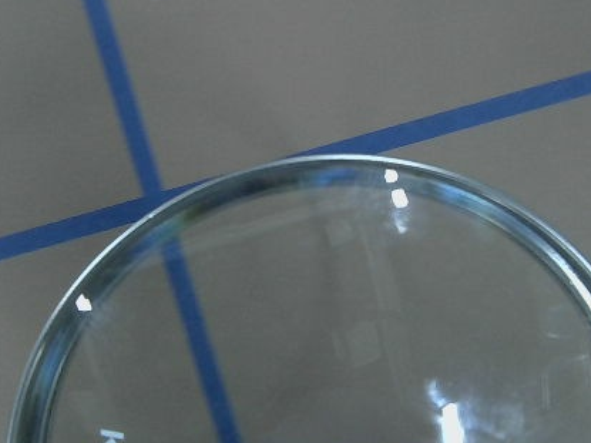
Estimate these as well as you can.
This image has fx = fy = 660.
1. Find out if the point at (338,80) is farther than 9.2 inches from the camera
yes
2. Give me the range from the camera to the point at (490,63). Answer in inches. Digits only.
12
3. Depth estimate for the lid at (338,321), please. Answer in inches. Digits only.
11
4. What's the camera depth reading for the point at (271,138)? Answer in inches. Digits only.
12
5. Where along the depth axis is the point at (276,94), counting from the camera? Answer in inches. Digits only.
12
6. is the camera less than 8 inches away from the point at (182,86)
no
